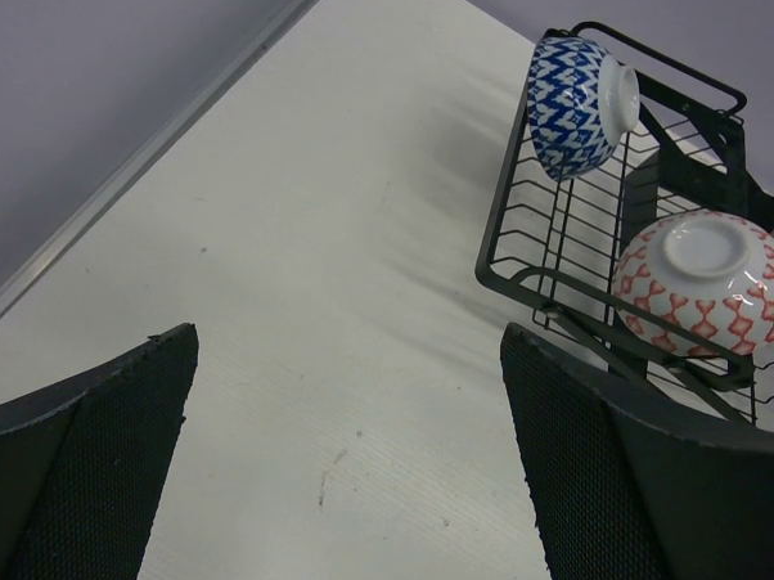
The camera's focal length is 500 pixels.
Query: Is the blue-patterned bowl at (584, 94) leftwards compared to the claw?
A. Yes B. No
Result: B.
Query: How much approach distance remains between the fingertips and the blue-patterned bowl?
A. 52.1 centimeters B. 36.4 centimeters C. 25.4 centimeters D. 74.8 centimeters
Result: C.
